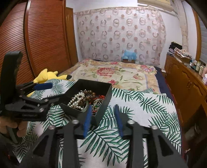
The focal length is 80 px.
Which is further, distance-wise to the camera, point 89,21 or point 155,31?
point 89,21

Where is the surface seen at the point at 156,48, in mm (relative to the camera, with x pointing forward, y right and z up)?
(1416, 1269, 923)

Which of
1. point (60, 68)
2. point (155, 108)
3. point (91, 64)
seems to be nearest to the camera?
point (155, 108)

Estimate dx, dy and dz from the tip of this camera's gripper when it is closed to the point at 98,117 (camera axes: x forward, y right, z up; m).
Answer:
(0.054, -0.012, -0.037)

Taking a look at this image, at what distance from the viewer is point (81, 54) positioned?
2.225m

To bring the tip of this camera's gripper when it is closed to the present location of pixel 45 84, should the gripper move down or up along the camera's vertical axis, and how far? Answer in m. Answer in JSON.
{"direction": "up", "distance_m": 0.043}

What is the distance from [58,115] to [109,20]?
2.114 m

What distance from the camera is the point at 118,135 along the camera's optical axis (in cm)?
17.1

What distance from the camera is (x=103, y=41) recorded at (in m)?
1.799

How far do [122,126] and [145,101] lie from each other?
0.225 m

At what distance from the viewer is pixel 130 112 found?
223 millimetres

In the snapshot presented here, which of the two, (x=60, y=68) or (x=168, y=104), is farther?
(x=60, y=68)

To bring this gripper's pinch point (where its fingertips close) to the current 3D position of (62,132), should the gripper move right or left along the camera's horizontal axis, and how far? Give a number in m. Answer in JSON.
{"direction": "left", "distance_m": 0.041}

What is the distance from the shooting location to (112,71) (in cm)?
111.8

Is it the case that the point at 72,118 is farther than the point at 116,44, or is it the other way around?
the point at 116,44

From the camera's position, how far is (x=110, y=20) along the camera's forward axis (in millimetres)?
1418

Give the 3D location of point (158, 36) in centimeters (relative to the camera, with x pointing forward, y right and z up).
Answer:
(123.6, 128.9, 116.7)

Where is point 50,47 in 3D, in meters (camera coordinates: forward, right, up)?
(0.860, -0.747, 0.562)

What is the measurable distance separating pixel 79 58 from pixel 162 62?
7.879 ft

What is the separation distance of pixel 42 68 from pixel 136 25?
2030 mm

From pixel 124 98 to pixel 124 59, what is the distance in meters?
1.747

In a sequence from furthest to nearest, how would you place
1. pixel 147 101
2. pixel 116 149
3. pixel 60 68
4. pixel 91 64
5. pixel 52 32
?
pixel 91 64, pixel 60 68, pixel 52 32, pixel 147 101, pixel 116 149

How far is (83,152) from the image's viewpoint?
13.7cm

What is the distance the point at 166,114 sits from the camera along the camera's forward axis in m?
0.192

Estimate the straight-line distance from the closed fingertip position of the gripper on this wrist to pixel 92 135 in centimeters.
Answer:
10.3

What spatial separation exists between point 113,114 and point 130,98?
91 mm

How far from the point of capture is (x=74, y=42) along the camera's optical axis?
1925 mm
